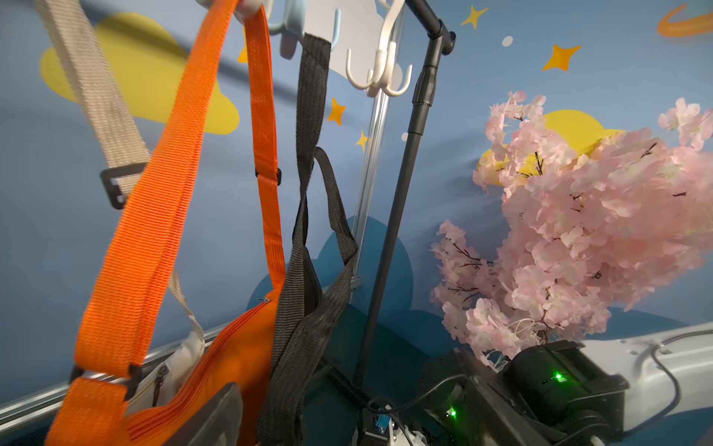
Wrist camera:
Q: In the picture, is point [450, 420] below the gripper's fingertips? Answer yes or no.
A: Yes.
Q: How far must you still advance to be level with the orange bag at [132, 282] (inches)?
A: Looks like 1.4 inches.
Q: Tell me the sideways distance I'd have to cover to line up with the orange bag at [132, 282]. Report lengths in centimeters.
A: Estimate: 10.5 centimeters to the left.
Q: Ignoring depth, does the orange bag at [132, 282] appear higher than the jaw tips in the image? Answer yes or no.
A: Yes.
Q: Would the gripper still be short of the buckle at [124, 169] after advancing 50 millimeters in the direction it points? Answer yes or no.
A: Yes.
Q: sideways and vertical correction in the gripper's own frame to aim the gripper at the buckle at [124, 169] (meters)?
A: You'd move 0.162 meters to the left and 0.050 meters up.
